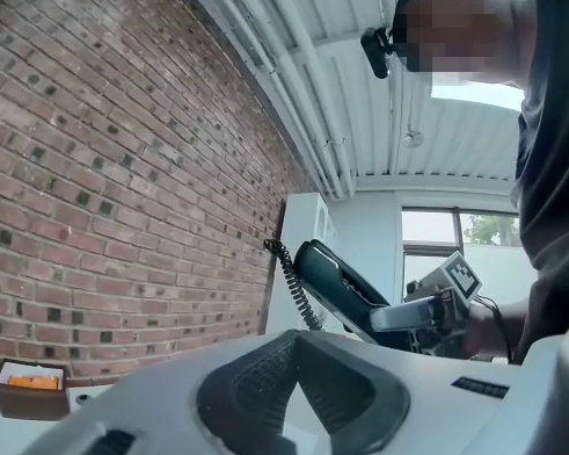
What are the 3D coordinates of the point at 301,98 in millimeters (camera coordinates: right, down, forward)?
(120, -986, 1181)

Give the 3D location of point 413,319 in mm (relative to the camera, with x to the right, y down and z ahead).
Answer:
(143, 101, 150)

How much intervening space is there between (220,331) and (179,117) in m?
1.07

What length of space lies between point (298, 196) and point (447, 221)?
2.54 meters

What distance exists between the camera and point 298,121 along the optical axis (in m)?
1.41

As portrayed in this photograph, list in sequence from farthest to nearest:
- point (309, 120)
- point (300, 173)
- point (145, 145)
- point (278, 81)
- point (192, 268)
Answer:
point (300, 173), point (309, 120), point (278, 81), point (192, 268), point (145, 145)

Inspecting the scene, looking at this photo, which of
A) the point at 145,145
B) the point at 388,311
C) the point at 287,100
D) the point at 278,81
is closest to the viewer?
the point at 388,311

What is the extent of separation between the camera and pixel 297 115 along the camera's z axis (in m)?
1.37

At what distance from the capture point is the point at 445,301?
151mm

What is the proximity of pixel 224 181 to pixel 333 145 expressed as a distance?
1.32 m

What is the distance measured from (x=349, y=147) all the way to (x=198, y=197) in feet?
6.53

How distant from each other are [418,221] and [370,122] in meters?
1.68

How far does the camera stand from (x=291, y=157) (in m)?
1.66

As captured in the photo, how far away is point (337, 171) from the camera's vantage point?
2.13 m

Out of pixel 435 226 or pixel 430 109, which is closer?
pixel 430 109

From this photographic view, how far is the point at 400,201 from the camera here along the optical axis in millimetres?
2265

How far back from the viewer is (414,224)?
2301 mm

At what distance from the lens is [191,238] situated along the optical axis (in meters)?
0.73

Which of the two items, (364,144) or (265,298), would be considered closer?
(265,298)

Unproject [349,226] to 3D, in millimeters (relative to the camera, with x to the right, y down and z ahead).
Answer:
(914, -17, 2374)

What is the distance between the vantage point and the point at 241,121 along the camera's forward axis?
1.01 meters

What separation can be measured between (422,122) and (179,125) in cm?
215.5

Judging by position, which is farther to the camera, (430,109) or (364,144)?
(364,144)
